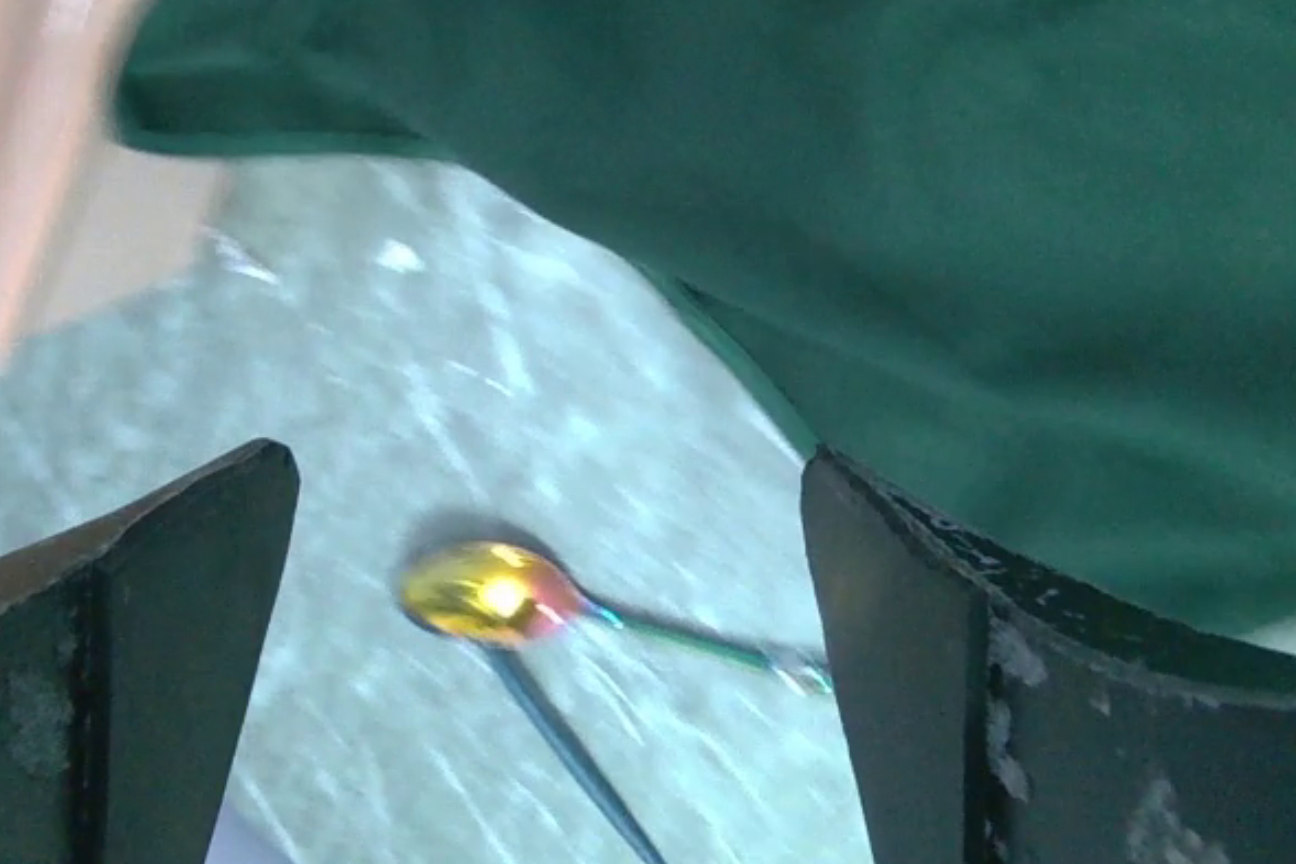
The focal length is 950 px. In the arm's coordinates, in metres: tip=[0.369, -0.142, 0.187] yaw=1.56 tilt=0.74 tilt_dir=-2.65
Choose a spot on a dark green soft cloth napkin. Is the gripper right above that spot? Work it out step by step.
Dark green soft cloth napkin: pixel (1015, 100)
Spot straight below the gripper: (786, 280)
Gap right in the picture ≈ 0.061 m
Gap up in the picture ≈ 0.057 m
Picture right, in the arm's axes = (cos(yaw), sin(yaw)) = (cos(1.56), sin(1.56)) = (0.011, 1.000)
Picture up, in the arm's axes = (-sin(yaw), cos(yaw)) = (-1.000, 0.011)
Move = gap right × picture right + gap up × picture up = 0.061 × (0.011, 1.000) + 0.057 × (-1.000, 0.011) = (-0.056, 0.062) m
New position = tip + move = (0.369, -0.142) + (-0.056, 0.062) = (0.313, -0.080) m
Distance to move = √((-0.056)² + 0.062²) = 0.084 m
Lined up (within 0.02 m)? 0.084 ≥ 0.02, so no
